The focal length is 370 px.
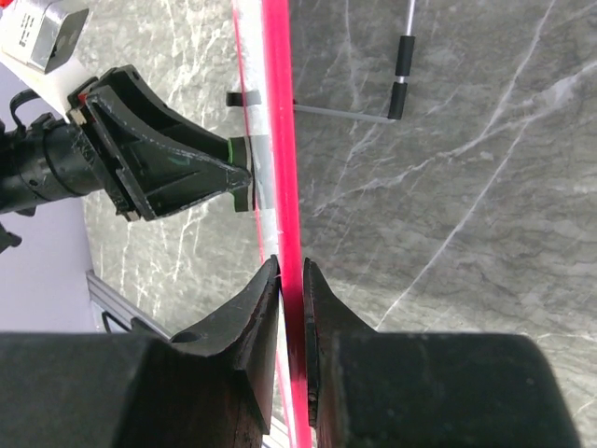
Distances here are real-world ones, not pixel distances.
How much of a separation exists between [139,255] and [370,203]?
1.522 ft

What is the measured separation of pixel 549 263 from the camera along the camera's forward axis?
24.6cm

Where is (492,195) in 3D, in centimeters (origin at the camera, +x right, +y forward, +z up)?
(13.1, 25.7, 1.9)

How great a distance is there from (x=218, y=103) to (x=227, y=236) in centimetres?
15.9

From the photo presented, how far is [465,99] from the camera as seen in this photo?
25.0 centimetres

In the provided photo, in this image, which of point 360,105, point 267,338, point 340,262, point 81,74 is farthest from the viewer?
point 340,262

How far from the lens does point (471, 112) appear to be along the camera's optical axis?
250 mm

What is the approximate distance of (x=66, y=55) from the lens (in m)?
0.237

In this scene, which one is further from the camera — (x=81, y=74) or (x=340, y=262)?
(x=340, y=262)

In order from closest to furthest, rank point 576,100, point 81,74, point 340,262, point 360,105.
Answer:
point 576,100 < point 81,74 < point 360,105 < point 340,262

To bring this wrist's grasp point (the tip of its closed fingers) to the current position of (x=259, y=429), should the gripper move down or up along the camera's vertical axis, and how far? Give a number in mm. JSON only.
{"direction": "down", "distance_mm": 34}

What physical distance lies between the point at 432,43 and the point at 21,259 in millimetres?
800

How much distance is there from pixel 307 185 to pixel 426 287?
0.143m

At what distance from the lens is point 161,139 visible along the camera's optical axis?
0.868 feet

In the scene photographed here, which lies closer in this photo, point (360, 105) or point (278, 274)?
point (278, 274)

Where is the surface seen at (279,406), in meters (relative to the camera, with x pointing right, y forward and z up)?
(-0.035, 0.487, -0.246)

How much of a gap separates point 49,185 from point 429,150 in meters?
0.290

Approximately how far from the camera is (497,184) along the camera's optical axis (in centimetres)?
25.3

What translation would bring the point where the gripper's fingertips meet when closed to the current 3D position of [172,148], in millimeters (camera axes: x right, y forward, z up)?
(-93, 118, 72)

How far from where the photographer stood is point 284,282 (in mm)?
111

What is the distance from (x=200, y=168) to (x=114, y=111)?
6.9 cm

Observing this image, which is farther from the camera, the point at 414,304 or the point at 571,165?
the point at 414,304

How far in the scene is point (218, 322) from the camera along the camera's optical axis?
8.3 cm

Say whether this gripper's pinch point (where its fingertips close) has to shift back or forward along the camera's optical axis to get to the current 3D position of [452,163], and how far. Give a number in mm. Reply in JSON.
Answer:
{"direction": "forward", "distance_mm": 118}

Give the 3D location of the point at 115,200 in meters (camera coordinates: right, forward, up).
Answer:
(-0.144, 0.275, 0.017)

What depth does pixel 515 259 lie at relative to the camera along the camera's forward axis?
0.259m

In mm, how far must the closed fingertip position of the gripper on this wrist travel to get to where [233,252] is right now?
321
